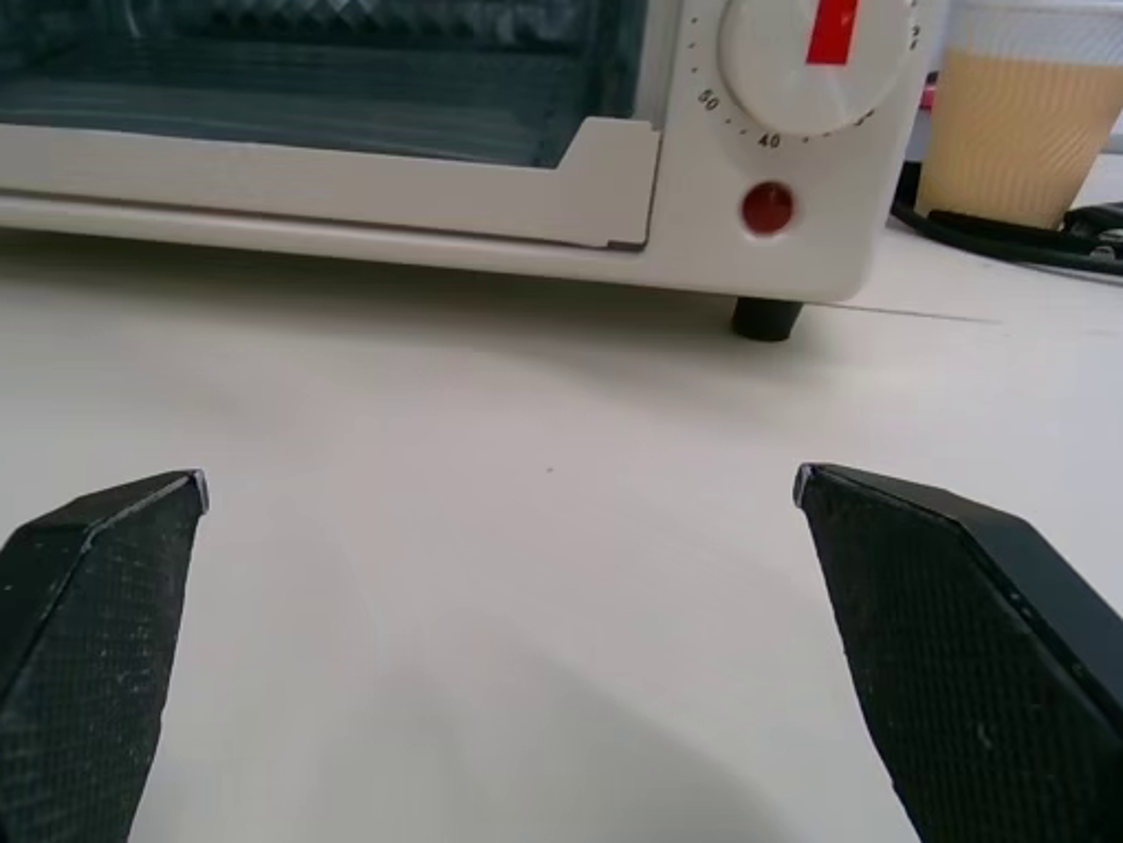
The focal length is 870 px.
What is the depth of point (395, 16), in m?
0.425
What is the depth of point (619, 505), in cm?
18.8
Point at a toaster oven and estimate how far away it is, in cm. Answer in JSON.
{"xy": [641, 106], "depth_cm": 22.8}
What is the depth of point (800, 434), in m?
0.221
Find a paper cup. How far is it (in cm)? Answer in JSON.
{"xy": [1038, 78], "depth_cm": 34.1}
